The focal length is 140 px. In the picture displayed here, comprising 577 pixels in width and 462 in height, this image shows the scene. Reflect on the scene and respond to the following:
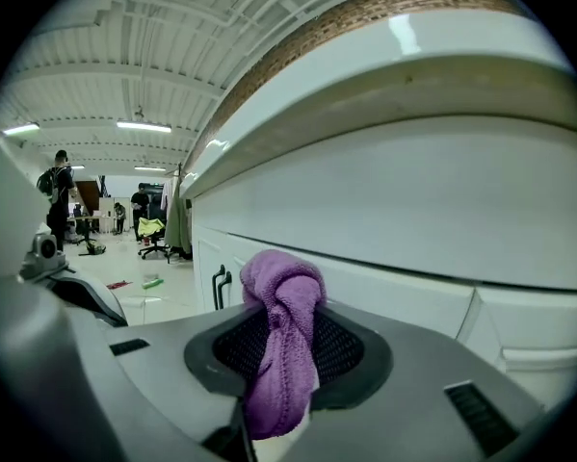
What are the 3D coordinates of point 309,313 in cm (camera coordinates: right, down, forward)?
(1.4, 5.3, 8.6)

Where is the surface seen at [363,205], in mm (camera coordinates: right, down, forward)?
(46, -16, 83)

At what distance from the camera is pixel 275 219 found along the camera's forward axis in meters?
0.142

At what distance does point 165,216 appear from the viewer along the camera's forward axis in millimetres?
2218

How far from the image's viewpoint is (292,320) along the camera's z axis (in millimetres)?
86

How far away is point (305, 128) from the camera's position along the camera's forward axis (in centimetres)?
8.6

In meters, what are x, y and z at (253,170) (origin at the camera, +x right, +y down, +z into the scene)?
(-0.043, -0.074, 0.168)

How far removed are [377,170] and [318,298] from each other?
9.2cm

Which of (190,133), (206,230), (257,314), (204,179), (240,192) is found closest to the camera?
(257,314)

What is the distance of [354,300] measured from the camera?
8.6 centimetres

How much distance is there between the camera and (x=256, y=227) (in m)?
0.167

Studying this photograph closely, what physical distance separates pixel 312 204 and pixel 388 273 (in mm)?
71

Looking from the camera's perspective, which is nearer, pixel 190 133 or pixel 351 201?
pixel 351 201

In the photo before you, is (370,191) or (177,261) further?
(177,261)

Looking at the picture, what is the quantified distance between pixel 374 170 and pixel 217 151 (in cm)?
16.4

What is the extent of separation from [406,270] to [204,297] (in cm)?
51.4

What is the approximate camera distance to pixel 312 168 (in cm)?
10.9

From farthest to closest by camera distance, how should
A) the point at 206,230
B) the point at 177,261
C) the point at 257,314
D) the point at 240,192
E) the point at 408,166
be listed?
the point at 177,261
the point at 206,230
the point at 240,192
the point at 257,314
the point at 408,166

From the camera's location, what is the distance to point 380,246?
7.7 cm

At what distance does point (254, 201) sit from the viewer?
0.168 meters

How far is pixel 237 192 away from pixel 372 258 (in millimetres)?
189

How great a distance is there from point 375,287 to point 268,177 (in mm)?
138

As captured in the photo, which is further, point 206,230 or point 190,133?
point 190,133
